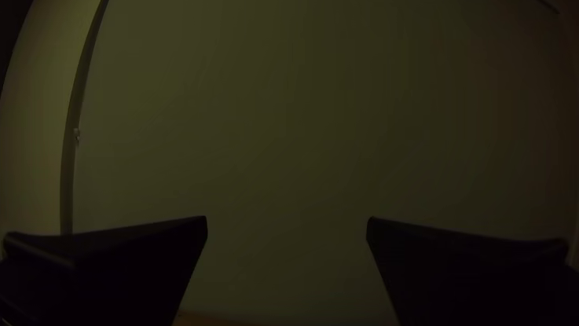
the point at (271, 277) camera range ... 58.3 centimetres
the point at (190, 10) camera range ... 57.6 centimetres
the point at (238, 258) camera range ... 58.0 centimetres
the point at (252, 38) camera range ... 57.7 centimetres
the point at (357, 196) camera range ... 58.2 centimetres
the point at (254, 60) camera range ... 57.6 centimetres
camera depth of the point at (362, 159) ... 58.0 centimetres
